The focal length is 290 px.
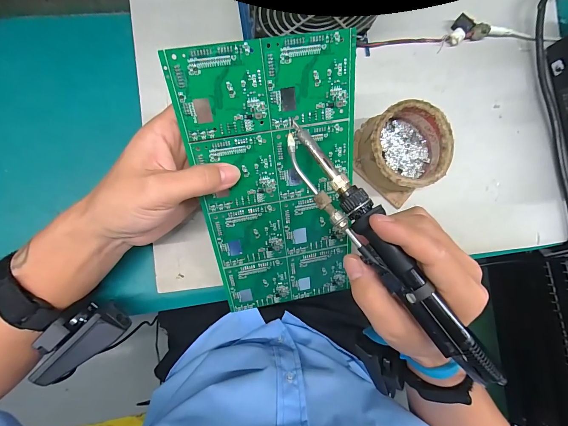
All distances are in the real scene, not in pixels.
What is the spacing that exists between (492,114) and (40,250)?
1.518 ft

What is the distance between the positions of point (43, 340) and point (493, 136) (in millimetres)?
476

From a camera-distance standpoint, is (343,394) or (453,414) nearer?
(453,414)

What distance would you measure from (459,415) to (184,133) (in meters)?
0.372

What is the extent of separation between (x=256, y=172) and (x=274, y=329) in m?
0.307

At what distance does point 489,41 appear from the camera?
1.111 ft

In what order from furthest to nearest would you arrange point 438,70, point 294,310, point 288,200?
point 294,310 → point 438,70 → point 288,200

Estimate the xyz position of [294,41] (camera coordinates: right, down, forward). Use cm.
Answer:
(0.7, -11.2, 19.1)

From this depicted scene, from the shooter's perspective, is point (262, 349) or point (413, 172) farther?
point (262, 349)

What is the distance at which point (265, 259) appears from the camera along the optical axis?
0.906 ft

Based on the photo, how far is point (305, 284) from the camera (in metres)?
0.300

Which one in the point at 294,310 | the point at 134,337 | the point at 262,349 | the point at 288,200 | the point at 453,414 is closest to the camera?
the point at 288,200

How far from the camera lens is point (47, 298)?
221 mm

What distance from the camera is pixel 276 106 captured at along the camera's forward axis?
0.687 feet

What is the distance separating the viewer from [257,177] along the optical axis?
23.4 centimetres

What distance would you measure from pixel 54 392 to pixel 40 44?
1.055 metres

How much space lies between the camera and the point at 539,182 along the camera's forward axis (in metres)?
0.339

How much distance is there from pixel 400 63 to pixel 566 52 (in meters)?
0.185

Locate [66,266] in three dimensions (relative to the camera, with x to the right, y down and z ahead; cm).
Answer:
(-16.4, 4.1, 22.0)

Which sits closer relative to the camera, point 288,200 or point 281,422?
point 288,200

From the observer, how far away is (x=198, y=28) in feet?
1.009

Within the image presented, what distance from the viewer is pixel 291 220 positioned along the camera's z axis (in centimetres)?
26.0

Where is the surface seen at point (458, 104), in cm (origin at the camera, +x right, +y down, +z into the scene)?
(19.9, -12.4, 33.4)
